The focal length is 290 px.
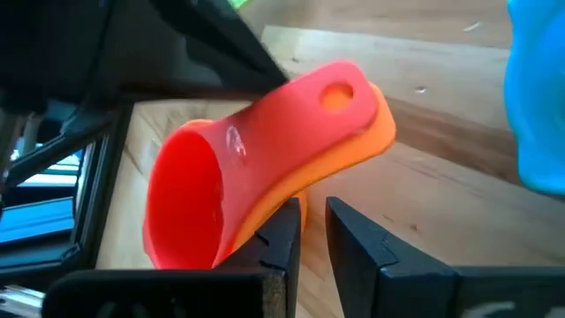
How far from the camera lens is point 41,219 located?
7.280ft

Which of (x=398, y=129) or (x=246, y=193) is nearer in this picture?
(x=246, y=193)

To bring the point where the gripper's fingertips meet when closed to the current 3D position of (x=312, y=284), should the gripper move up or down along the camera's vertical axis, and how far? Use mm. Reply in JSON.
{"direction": "down", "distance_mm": 47}

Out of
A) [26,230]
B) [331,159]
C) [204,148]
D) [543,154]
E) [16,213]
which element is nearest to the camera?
[543,154]

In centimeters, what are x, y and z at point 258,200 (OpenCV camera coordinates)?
(-1.1, 1.4, 10.3)

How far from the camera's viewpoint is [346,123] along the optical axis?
0.09m

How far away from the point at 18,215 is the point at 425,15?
3.08 meters

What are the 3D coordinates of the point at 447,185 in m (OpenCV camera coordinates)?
(0.062, 0.010, 0.111)

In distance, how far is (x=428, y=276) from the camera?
0.04m

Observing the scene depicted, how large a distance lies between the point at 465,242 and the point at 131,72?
0.12 metres

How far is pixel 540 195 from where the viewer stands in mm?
92

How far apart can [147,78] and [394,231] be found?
10.9 cm

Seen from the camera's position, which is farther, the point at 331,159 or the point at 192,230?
the point at 192,230

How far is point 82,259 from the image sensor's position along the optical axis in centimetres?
39.6

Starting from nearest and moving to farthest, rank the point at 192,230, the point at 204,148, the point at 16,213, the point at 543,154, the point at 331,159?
the point at 543,154, the point at 331,159, the point at 204,148, the point at 192,230, the point at 16,213

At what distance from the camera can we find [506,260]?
0.10 metres

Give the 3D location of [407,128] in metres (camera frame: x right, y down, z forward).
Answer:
(0.052, -0.014, 0.124)

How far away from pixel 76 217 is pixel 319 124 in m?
0.49

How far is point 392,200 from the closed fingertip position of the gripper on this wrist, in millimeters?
39

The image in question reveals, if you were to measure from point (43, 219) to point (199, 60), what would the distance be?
288.8 cm

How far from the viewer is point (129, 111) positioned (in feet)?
1.20

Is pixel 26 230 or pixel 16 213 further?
pixel 16 213

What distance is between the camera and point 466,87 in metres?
0.11

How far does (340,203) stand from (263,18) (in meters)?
0.16

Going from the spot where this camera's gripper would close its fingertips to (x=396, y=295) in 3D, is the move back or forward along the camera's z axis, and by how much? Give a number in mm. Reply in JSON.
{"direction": "back", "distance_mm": 57}

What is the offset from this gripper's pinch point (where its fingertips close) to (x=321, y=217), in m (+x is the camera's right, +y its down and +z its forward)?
(0.007, 0.011, 0.041)

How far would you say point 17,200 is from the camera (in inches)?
99.42
